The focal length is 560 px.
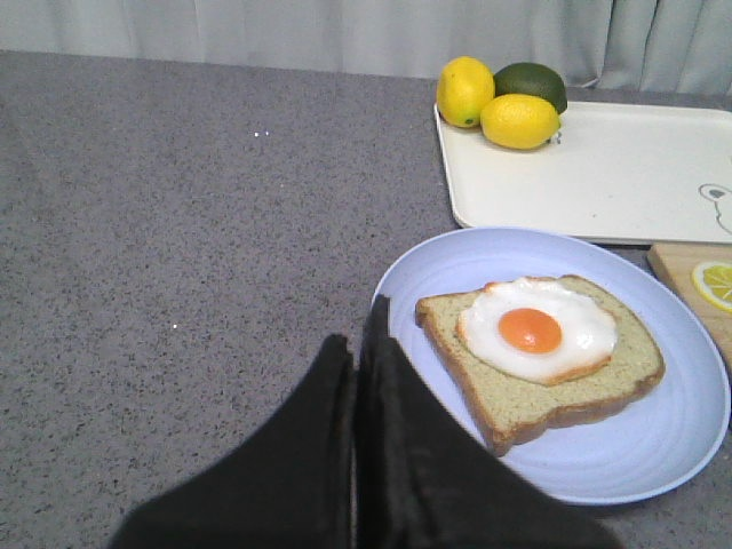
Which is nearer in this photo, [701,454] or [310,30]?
[701,454]

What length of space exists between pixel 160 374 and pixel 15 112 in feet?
1.409

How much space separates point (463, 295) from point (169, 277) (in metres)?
0.224

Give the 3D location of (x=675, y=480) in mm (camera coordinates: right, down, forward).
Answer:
(163, 123, 299)

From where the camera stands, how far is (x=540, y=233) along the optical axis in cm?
44.9

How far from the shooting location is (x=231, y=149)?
22.98 inches

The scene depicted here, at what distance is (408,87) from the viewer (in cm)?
72.8

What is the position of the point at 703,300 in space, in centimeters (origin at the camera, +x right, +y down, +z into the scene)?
(25.1, 3.8, 42.1)

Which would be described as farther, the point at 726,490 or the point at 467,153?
the point at 467,153

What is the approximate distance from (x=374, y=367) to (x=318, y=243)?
370mm

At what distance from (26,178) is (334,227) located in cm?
29.3

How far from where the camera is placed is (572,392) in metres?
0.343

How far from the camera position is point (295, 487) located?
0.064m

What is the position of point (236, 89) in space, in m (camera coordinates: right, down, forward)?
(-0.161, -0.197, 0.695)

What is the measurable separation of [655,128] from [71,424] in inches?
25.90

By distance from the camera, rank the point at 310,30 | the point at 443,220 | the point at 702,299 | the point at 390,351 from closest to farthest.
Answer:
the point at 390,351
the point at 702,299
the point at 443,220
the point at 310,30

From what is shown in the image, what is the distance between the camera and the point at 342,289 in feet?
1.420

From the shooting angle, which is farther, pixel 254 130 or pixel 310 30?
pixel 310 30

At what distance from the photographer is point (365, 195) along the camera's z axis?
532mm

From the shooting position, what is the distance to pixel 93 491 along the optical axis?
0.305m

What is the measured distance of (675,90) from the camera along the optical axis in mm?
756

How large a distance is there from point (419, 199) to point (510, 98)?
15.8 centimetres

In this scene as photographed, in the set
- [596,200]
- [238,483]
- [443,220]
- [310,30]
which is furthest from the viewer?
[310,30]
